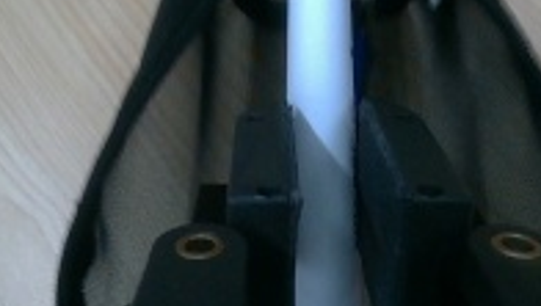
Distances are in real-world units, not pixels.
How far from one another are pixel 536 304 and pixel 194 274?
0.119ft

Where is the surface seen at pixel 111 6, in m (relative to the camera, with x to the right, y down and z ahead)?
(-0.058, -0.053, 0.216)

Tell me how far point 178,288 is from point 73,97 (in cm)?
15.5

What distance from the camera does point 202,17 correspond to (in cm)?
12.9

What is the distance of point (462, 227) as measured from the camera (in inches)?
2.94

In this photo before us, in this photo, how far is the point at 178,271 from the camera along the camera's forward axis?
69 millimetres

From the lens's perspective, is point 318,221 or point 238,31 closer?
point 318,221

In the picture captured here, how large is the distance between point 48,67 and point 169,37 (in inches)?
4.00

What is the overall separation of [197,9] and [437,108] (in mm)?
94

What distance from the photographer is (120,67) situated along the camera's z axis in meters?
0.21

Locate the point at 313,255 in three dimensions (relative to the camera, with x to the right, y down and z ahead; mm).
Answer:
(6, 15, 92)

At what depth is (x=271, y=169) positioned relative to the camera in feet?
0.27

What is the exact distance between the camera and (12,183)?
0.20m

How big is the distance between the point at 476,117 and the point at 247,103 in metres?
0.07

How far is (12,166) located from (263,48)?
0.306 ft

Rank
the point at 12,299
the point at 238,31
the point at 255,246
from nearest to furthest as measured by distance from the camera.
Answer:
the point at 255,246 < the point at 12,299 < the point at 238,31

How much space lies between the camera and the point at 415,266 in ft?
0.25

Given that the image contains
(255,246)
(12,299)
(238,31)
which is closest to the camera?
(255,246)

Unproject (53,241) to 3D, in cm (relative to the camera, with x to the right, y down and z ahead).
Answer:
(-6.8, 2.8, 19.0)

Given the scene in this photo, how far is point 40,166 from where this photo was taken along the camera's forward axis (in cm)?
19.8

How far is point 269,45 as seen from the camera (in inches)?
8.04

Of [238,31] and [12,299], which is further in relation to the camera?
[238,31]

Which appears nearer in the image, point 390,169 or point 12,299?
point 390,169
